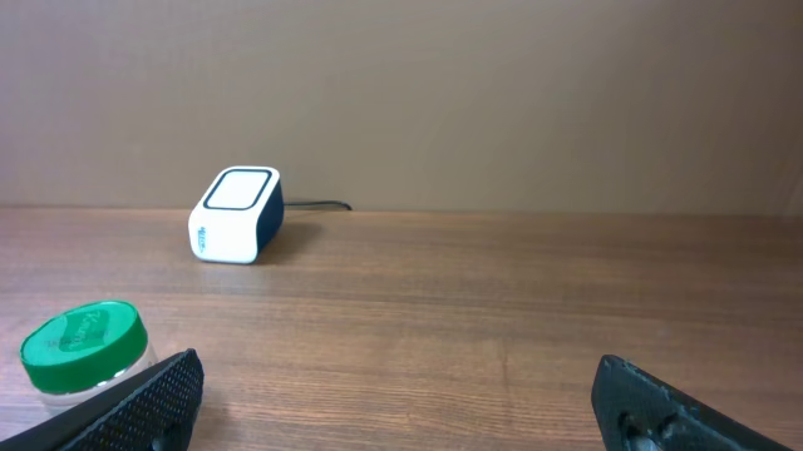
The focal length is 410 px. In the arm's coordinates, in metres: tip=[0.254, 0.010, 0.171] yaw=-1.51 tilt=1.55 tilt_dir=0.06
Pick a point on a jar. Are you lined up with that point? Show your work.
Jar: pixel (88, 350)
Going straight down, the gripper lands: below the image
Gap right in the image ≈ -0.195 m
Gap up in the image ≈ 0.121 m
Image right, in the arm's axes = (cos(yaw), sin(yaw)) = (cos(-1.51), sin(-1.51)) = (0.061, -0.998)
Image up, in the arm's axes = (-sin(yaw), cos(yaw)) = (0.998, 0.061)
Move = gap right * image right + gap up * image up = -0.195 * (0.061, -0.998) + 0.121 * (0.998, 0.061) = (0.109, 0.202) m
Target = tip + move = (0.254, 0.010) + (0.109, 0.202) = (0.363, 0.212) m
Length of the move = sqrt(0.109^2 + 0.202^2) = 0.230 m
Lined up (within 0.02 m)? 0.230 >= 0.02, so no
